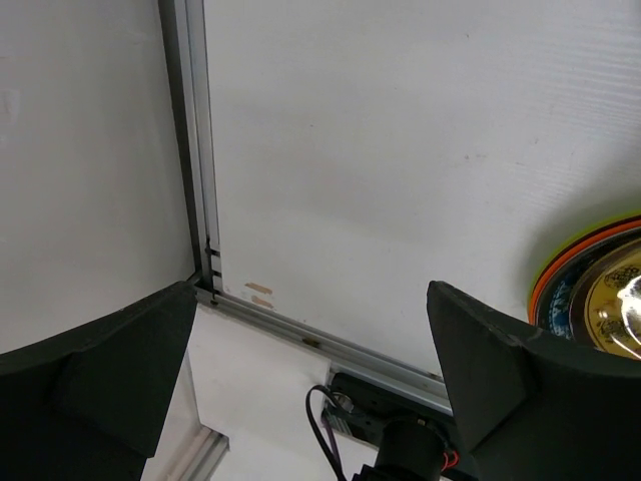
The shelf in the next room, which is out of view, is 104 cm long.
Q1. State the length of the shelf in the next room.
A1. The shelf in the next room is 104 cm long.

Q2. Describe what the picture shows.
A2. A gripper with two dark fingers is over a white surface edged with metal rails, with a shiny round object with colourful rings at the right and a black device with cables below.

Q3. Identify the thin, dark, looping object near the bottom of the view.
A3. It is a black cable.

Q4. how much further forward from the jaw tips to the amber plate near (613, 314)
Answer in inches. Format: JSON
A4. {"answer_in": 1.4}

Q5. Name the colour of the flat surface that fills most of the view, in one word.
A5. White

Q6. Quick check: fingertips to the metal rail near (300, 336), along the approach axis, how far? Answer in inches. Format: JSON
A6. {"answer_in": 4.2}

